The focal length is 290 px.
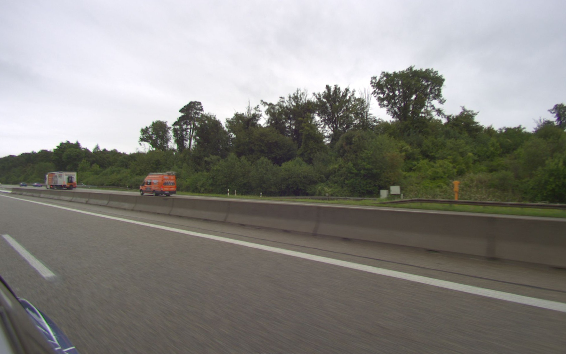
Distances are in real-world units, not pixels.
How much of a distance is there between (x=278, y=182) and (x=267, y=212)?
130 feet

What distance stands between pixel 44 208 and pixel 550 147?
57217mm

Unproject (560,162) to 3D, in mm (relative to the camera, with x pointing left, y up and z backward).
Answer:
(-34935, 1632, -36393)

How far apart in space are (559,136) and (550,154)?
47.2 ft

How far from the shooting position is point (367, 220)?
287 inches

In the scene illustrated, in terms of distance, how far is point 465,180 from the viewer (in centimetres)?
4372

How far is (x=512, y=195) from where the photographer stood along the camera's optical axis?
39.7 m

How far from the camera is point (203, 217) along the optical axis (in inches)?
456

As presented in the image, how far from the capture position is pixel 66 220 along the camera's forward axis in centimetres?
1184

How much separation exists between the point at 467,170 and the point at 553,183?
33.7ft

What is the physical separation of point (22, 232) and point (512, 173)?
49.6 meters

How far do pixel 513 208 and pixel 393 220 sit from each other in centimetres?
1731

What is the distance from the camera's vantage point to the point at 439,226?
622 cm

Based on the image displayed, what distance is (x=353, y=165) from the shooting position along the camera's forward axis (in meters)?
45.6

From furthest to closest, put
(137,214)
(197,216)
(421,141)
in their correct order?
(421,141), (137,214), (197,216)

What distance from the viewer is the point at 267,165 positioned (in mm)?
52150

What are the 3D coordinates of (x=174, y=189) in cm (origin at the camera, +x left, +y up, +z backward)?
(1243, -155, -3491)

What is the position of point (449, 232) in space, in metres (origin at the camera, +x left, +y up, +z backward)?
(-3.55, -1.13, -6.09)

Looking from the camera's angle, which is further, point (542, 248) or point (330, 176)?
point (330, 176)

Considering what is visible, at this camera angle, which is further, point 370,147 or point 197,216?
point 370,147

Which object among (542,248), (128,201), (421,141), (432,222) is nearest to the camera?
(542,248)

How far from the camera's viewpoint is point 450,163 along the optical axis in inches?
1722
